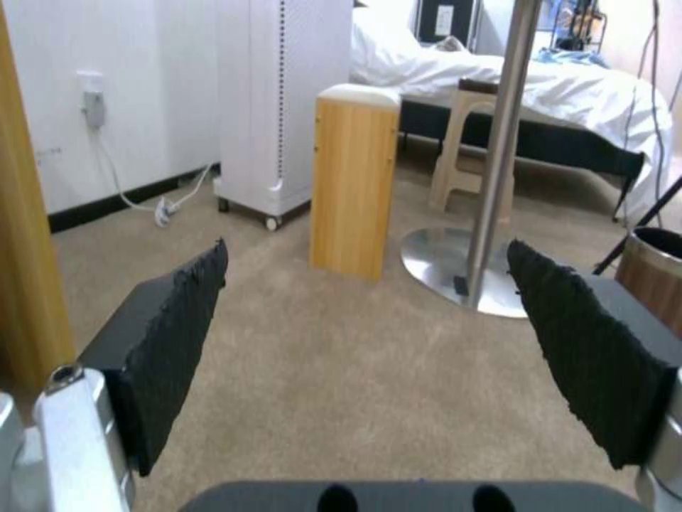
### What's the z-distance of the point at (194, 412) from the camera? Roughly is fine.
approx. 64 cm

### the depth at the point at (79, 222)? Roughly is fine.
approx. 122 cm

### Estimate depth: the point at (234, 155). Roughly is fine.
approx. 131 cm

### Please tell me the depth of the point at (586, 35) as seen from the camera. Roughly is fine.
approx. 355 cm

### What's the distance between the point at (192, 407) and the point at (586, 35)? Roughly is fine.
approx. 449 cm

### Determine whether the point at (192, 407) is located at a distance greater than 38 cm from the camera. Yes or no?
yes

